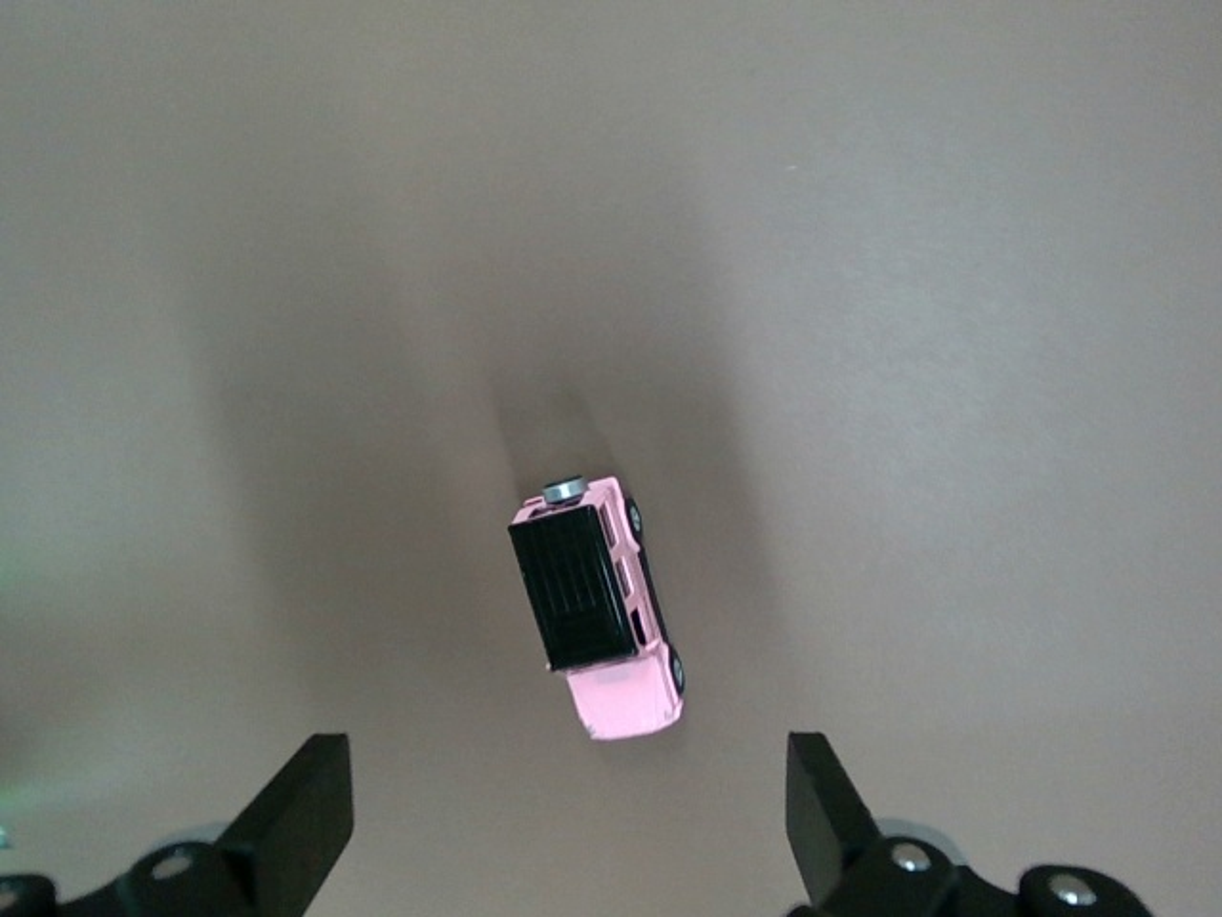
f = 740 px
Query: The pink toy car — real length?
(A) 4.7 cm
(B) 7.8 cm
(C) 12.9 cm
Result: (C) 12.9 cm
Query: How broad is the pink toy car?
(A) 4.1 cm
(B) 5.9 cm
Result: (B) 5.9 cm
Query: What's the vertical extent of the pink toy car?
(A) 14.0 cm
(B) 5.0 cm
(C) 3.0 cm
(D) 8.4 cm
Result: (B) 5.0 cm
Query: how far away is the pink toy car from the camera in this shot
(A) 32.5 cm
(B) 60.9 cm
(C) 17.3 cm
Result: (A) 32.5 cm
